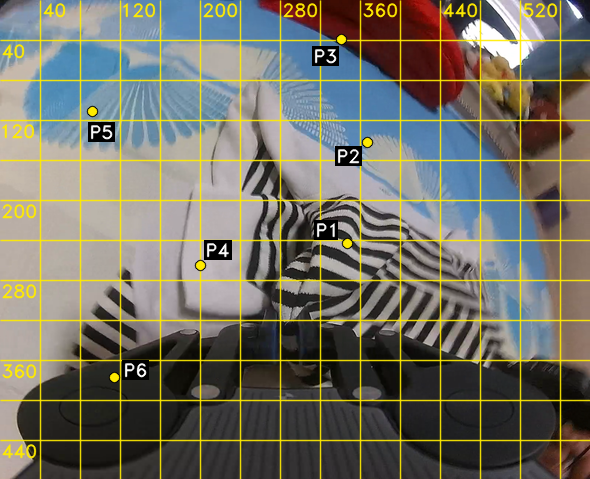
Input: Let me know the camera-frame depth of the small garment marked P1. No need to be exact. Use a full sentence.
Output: The distance from the camera to the small garment marked P1 is 7 inches.
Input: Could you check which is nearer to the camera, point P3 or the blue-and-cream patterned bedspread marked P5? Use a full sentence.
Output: Depth-wise, of point P3 and the blue-and-cream patterned bedspread marked P5, the nearer is the blue-and-cream patterned bedspread marked P5.
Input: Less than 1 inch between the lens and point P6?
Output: No
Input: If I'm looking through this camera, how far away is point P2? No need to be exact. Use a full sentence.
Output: The image puts point P2 at a depth of 15 inches.
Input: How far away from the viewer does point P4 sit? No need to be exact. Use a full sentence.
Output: Along the camera's viewing axis, point P4 is 7 inches out.
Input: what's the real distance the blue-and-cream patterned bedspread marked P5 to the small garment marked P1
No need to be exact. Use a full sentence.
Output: In the real scene, the blue-and-cream patterned bedspread marked P5 and the small garment marked P1 are separated by 10 inches, point to point.
